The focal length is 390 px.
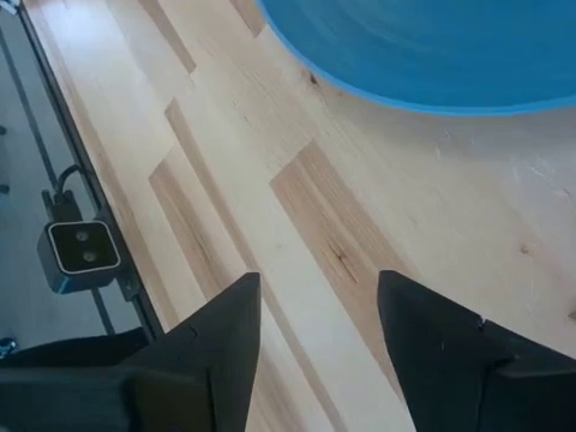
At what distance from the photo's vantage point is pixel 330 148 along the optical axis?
201 mm

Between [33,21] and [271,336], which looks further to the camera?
[33,21]

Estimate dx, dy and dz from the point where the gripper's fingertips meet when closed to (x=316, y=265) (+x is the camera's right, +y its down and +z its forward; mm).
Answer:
(6, 7, 98)

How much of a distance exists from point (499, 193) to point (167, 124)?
0.215 m

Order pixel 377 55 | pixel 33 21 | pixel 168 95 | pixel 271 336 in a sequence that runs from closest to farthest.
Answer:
pixel 377 55 → pixel 271 336 → pixel 168 95 → pixel 33 21

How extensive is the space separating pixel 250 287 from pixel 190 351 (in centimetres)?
3.1

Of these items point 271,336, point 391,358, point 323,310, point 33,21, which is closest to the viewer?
point 391,358

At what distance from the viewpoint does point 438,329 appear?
0.073 m

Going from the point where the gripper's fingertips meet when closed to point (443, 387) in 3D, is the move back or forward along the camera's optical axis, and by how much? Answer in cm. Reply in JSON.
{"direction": "back", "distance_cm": 3.7}

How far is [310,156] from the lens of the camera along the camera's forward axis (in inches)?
8.20

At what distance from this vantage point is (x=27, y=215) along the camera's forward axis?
2.036 m

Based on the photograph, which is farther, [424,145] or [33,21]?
[33,21]

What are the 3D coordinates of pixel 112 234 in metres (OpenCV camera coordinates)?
(-0.137, 0.015, 0.301)

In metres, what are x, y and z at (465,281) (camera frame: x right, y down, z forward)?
(0.075, 0.028, 0.165)

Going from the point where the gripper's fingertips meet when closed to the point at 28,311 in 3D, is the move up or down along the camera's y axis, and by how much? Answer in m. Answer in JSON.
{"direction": "down", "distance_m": 0.494}

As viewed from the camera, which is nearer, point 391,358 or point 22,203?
point 391,358

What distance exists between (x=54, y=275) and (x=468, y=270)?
0.260m

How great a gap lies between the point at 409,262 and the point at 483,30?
0.100m

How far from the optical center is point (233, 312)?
78 millimetres

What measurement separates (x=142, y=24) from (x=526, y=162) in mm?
273

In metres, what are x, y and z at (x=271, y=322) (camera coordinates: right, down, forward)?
(-0.009, 0.061, 0.225)

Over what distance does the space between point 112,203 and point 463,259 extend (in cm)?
26.8

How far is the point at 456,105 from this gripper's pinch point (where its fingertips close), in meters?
0.080

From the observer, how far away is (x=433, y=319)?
0.248 feet

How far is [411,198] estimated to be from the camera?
17.8 centimetres

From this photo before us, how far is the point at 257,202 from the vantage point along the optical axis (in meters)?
0.229

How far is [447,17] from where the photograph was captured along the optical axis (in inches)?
6.48
